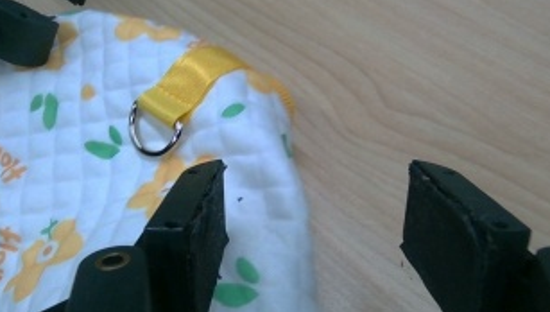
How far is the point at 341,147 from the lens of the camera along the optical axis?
0.184 m

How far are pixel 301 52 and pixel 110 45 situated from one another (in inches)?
4.23

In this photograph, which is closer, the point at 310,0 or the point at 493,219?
the point at 493,219

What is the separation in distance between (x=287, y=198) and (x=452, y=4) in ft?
0.622

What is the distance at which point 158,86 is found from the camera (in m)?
0.141

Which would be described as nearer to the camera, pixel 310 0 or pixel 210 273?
pixel 210 273

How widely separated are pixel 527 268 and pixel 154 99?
0.119m

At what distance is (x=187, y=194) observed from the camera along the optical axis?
0.264 ft

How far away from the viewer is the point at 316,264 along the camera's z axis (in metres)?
0.153

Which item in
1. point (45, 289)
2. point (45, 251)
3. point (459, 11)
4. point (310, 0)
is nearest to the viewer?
point (45, 289)

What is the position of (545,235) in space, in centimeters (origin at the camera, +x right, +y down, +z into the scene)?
(10.6, 3.1, 14.9)

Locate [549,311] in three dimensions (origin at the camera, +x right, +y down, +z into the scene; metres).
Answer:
(0.041, 0.023, 0.056)

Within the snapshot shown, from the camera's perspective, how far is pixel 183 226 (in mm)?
68

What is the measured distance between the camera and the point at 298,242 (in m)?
0.110

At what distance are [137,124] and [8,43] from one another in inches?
2.56

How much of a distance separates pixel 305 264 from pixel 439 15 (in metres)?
0.189

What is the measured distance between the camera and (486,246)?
0.219 feet

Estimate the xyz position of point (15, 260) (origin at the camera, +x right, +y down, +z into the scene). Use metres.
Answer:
(-0.089, 0.036, 0.133)

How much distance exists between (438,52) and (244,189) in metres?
0.152

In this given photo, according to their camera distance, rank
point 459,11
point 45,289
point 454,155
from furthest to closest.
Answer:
point 459,11
point 454,155
point 45,289

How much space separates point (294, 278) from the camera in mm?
103

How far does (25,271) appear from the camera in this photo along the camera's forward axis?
12.2cm

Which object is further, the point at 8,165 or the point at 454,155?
the point at 454,155
